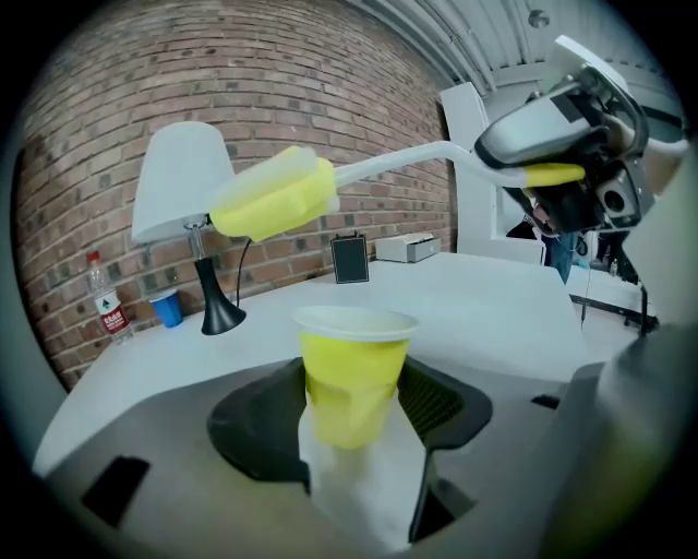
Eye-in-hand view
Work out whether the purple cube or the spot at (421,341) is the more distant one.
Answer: Not in this picture
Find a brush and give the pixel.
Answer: (275,198)
